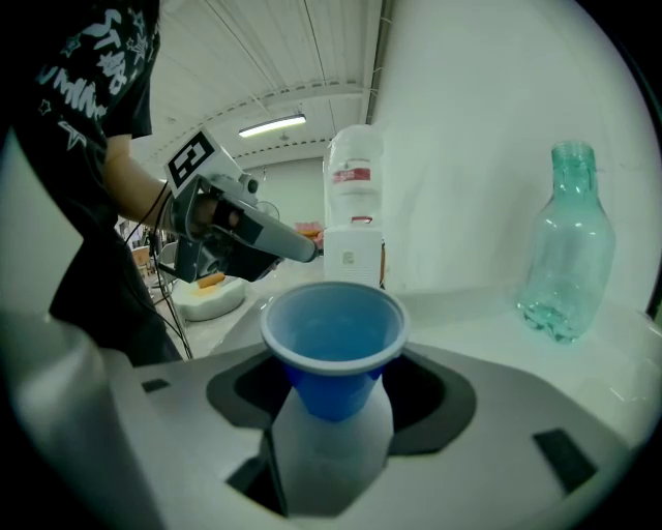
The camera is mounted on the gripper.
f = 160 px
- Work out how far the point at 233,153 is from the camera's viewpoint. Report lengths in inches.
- 127.9 in.
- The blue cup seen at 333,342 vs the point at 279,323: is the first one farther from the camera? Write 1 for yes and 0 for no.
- 1
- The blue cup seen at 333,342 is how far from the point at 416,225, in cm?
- 99.2 cm.
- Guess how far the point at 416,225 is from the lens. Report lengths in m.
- 0.903 m.
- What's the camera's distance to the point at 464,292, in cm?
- 45.8 cm.
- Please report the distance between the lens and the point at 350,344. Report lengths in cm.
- 10.2 cm.
